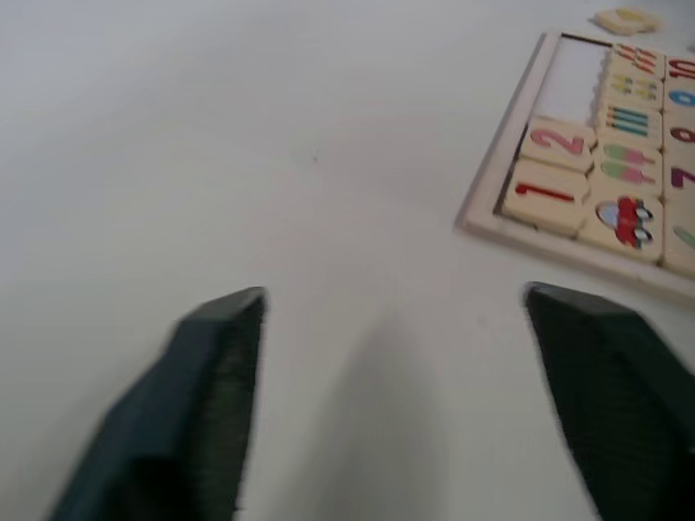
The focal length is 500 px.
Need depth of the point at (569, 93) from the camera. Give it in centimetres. 24.5 centimetres
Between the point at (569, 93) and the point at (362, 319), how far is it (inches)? 7.0 inches
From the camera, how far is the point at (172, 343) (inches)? 2.8 inches
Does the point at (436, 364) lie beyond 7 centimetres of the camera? yes
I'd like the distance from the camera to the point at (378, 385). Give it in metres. 0.131 metres
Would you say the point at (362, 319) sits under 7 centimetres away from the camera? no
